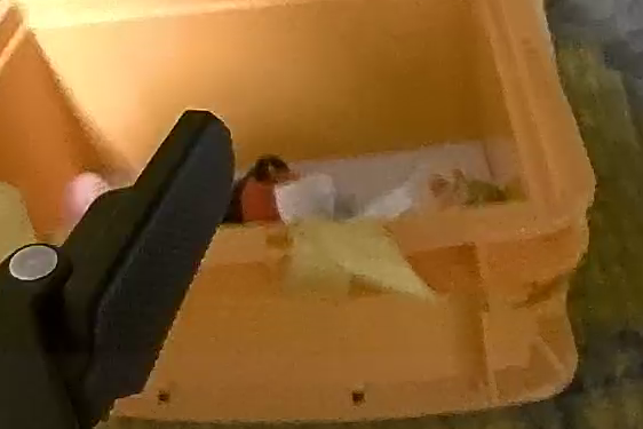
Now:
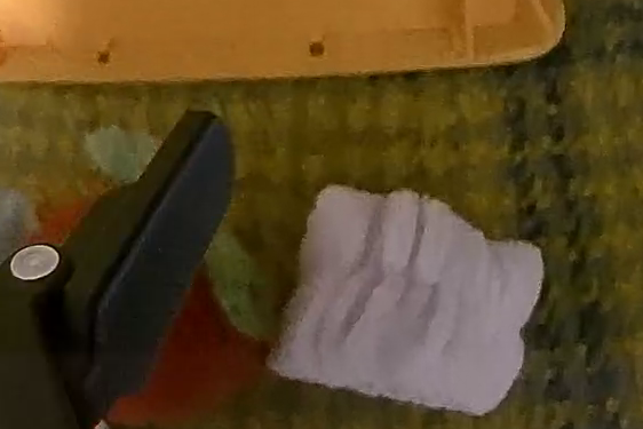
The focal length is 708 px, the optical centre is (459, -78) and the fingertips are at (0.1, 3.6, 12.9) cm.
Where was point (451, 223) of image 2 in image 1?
out of view
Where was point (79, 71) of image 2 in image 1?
[143, 409]
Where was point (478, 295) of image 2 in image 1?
out of view
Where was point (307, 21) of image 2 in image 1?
[347, 372]
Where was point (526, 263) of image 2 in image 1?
out of view
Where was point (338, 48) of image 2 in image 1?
[377, 396]
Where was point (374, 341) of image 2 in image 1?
out of view
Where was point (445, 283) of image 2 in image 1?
out of view
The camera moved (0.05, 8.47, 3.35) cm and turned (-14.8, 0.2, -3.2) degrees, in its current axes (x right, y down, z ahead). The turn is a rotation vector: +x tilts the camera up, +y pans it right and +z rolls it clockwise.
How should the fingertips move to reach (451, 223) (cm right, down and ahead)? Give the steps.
Same point in image 1: out of view, so can't triangulate
Depth ~ 17.3 cm
Right of the camera ~ -0.2 cm
Down from the camera ~ 7.9 cm
Offset = (right, down, depth) - fingertips = (-0.2, 7.9, 17.3) - (0.1, 3.6, 12.9) = (-0.3, 4.3, 4.4) cm
Between the fingers? no
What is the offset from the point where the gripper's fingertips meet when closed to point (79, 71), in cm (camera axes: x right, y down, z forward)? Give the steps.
Same point in image 1: (143, 409)
Lens distortion: too large to triangulate
Depth ~ 26.3 cm
Right of the camera ~ -16.0 cm
Down from the camera ~ 6.3 cm
Offset = (right, down, depth) - fingertips = (-16.0, 6.3, 26.3) - (0.1, 3.6, 12.9) = (-16.1, 2.7, 13.4) cm
Between the fingers? no
